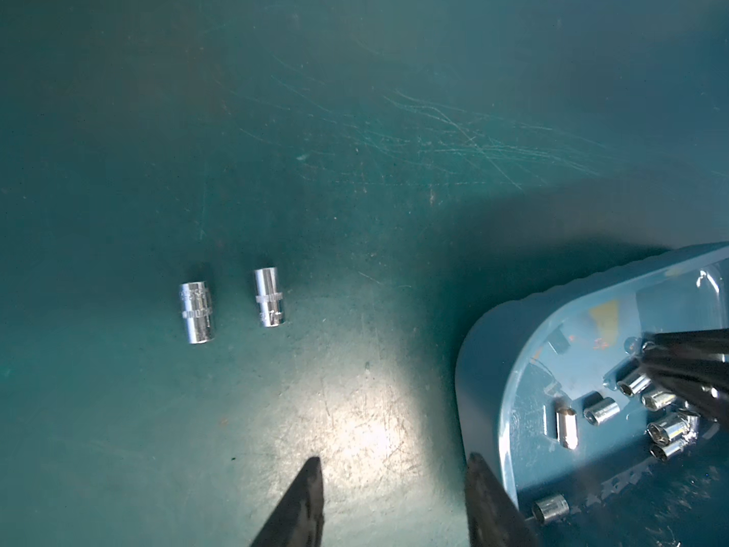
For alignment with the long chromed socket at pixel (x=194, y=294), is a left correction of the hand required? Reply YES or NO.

YES

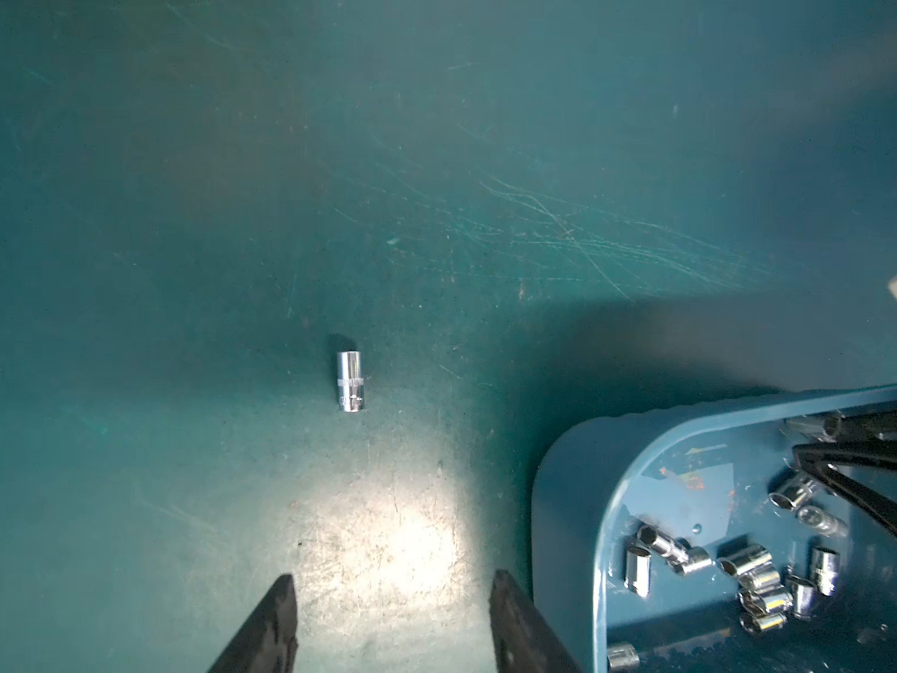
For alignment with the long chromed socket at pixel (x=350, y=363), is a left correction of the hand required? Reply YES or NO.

YES

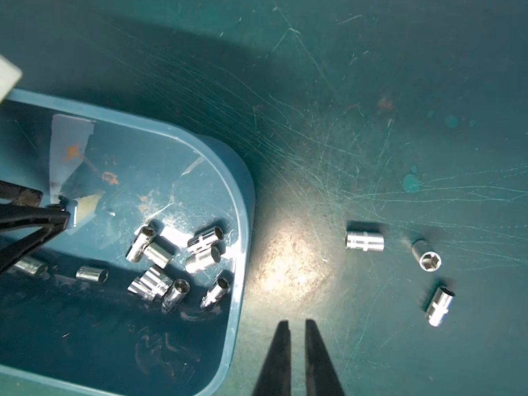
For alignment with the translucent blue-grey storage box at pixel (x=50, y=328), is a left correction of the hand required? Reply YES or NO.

YES

